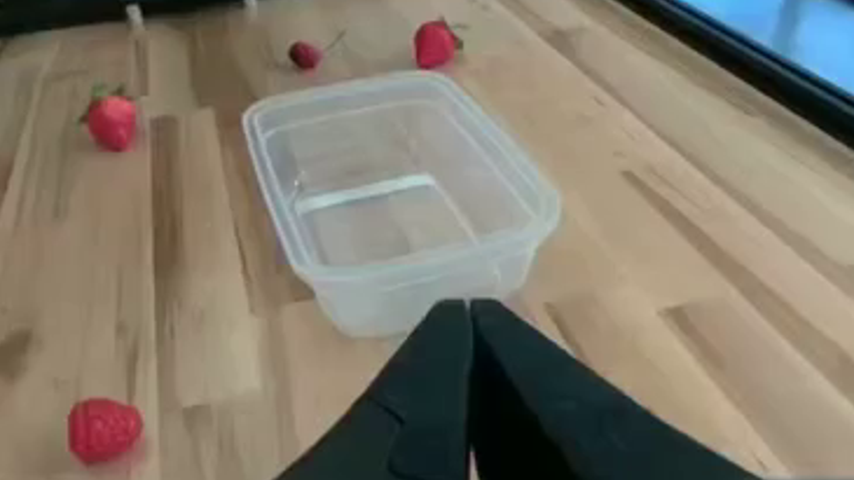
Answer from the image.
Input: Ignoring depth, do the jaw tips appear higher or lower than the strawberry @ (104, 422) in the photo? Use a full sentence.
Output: In the photo, the jaw tips appear higher than the strawberry @ (104, 422).
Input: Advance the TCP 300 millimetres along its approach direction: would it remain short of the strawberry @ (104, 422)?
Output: Nope.
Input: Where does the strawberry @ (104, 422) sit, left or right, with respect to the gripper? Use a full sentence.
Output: Relative to my fingers, the strawberry @ (104, 422) is on my left.
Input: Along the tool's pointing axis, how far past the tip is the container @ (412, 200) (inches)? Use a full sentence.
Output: Looking down the gripper's axis, the fingertips are behind the container @ (412, 200) by 12.3 inches.
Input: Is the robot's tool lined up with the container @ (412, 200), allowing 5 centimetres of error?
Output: Nope.
